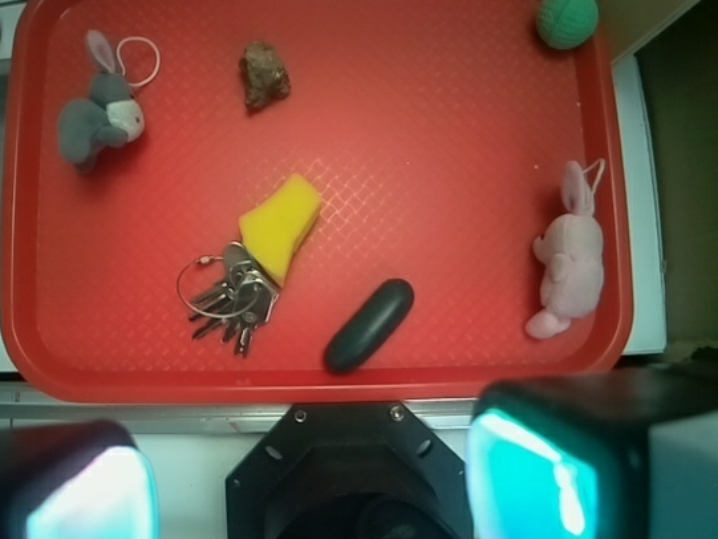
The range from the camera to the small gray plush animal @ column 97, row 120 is 23.4 cm.
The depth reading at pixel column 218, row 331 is 26.4 cm.
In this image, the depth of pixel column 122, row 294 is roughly 25.9 cm.
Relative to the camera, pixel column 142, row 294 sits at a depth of 26.1 cm.
